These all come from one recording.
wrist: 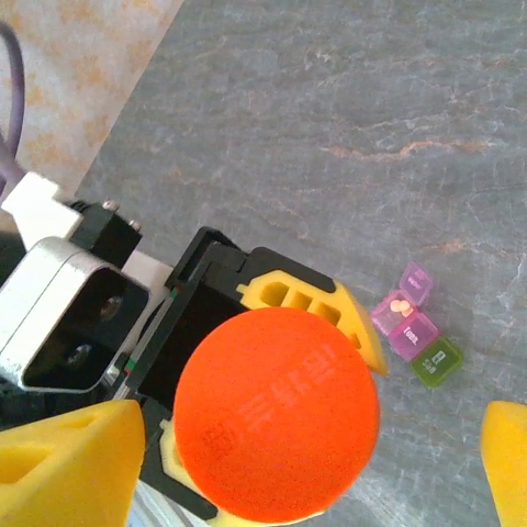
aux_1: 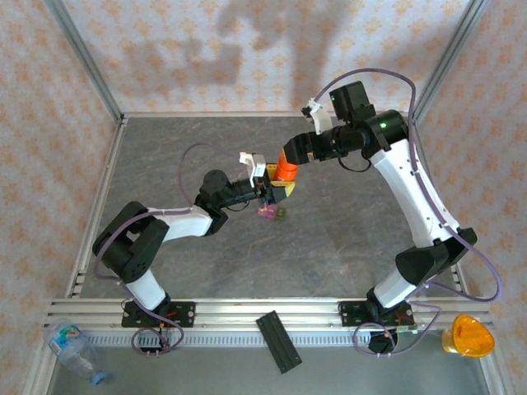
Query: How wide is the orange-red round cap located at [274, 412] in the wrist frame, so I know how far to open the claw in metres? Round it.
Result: roughly 0.05 m
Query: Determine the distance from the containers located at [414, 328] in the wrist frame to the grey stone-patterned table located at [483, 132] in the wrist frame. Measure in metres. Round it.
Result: roughly 0.20 m
